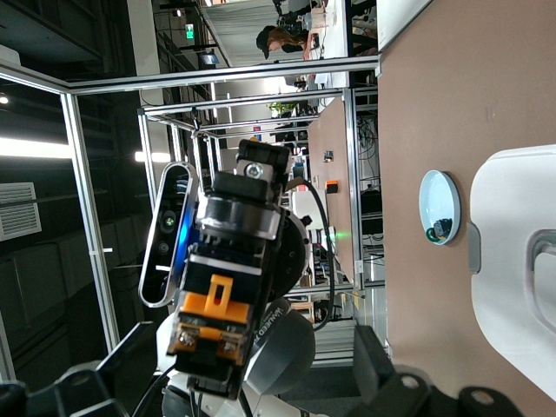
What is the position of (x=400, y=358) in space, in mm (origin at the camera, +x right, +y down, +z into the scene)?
(454, 563, 1266)

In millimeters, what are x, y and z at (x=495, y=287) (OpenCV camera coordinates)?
(250, 90, 387)

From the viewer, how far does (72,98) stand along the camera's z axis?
4.113 feet

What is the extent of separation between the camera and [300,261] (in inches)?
12.09

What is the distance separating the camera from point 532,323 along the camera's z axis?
0.33m

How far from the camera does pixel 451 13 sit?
72.6 centimetres

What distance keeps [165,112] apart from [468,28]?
1714 mm

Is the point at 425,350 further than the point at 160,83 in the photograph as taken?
No

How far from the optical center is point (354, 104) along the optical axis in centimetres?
193.7

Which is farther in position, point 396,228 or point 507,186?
point 396,228

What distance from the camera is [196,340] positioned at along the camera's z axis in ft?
0.72

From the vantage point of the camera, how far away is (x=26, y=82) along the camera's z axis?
3.538 feet

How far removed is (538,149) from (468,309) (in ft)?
1.80

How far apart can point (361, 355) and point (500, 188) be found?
0.32 meters

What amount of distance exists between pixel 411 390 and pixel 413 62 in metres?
1.03

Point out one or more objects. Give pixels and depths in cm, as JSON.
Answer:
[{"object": "switch", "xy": [217, 317], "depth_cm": 22.1}]

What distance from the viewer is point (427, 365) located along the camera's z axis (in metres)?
1.00

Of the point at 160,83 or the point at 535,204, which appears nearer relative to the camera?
the point at 535,204
